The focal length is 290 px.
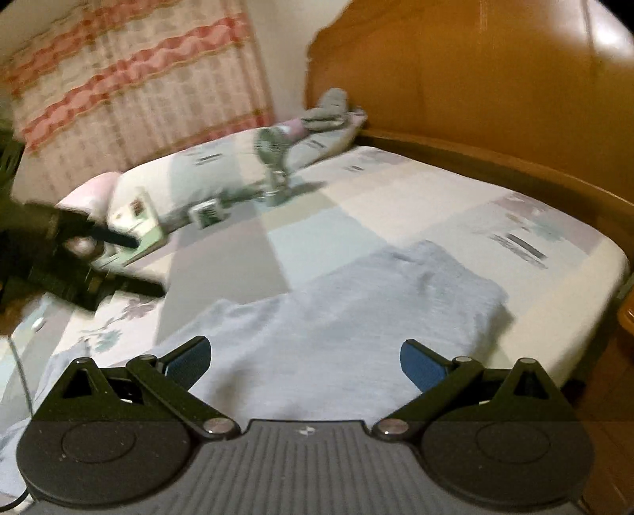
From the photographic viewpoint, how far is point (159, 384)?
7.0 centimetres

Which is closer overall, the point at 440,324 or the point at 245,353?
the point at 440,324

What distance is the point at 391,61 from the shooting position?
0.732m

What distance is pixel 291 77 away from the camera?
2.257 metres

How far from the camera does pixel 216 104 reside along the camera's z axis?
7.068 ft

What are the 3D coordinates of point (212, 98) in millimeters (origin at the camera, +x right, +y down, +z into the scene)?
(-823, -1506, 2112)

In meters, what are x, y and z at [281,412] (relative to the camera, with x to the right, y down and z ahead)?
(-0.026, 0.134, 0.262)

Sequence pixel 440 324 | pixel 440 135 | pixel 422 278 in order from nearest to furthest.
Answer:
1. pixel 440 324
2. pixel 422 278
3. pixel 440 135

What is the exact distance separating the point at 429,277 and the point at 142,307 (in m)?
0.525

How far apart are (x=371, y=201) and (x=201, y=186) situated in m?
0.534

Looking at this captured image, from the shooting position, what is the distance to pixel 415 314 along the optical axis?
30.4 cm

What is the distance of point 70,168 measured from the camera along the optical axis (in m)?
1.911

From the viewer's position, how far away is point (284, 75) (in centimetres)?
223.3

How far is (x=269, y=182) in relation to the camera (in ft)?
2.493

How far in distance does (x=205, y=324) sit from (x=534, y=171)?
2.075 ft

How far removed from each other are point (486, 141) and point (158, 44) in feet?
8.661

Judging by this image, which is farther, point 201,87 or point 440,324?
point 201,87

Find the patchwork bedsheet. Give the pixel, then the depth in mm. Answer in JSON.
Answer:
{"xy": [337, 198], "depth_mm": 676}
